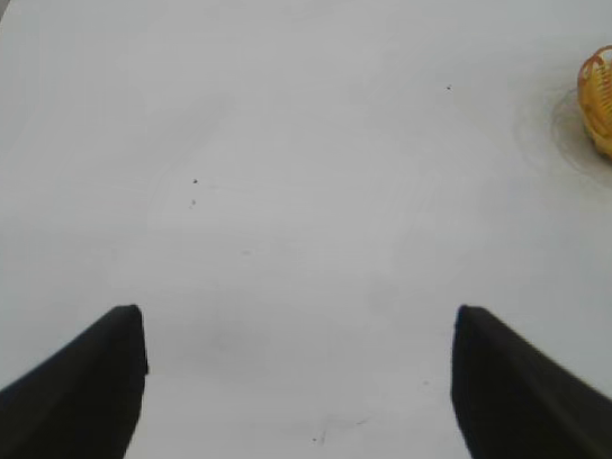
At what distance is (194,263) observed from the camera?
1.247 ft

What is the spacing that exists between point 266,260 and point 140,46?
244 mm

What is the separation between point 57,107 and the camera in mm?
459

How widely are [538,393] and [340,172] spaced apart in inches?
13.44

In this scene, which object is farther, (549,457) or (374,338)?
(374,338)

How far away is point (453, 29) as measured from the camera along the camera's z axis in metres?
0.512

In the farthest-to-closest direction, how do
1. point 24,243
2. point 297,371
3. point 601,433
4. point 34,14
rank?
point 34,14
point 24,243
point 297,371
point 601,433

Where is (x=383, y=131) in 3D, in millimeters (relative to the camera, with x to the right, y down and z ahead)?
(59, -76, 446)

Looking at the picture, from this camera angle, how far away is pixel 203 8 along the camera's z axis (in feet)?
1.736

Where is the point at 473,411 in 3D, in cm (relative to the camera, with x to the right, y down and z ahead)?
(3.2, 3.5, 11.3)

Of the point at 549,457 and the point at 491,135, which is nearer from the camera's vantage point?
the point at 549,457

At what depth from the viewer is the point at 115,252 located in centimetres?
38.5

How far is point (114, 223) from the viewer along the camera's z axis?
39.8 cm

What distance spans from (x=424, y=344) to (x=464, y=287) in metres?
0.048

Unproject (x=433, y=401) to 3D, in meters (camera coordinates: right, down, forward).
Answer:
(0.072, 0.096, 0.332)

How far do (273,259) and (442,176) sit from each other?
5.47 inches

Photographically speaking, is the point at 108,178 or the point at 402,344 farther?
the point at 108,178

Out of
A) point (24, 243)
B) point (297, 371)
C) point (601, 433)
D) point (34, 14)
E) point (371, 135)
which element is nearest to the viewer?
point (601, 433)

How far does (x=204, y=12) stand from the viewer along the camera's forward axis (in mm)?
525

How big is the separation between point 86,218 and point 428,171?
0.244m

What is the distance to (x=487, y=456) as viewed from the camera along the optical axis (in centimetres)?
10.7

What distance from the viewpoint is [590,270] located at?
0.377 meters

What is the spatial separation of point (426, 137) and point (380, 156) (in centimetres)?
4.1
